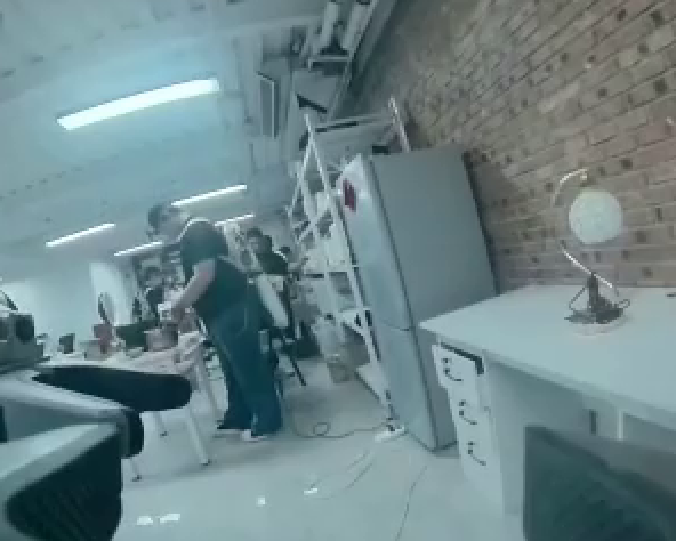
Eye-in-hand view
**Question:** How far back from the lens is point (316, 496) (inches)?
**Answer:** About 57.0 inches

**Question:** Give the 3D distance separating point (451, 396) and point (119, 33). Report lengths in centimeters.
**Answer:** About 278.6 centimeters

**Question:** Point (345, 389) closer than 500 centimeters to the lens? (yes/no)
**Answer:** Yes

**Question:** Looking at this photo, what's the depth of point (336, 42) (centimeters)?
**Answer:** About 214.2 centimeters

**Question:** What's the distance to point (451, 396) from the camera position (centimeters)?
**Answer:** About 128.3 centimeters

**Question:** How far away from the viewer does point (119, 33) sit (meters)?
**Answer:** About 1.731 meters

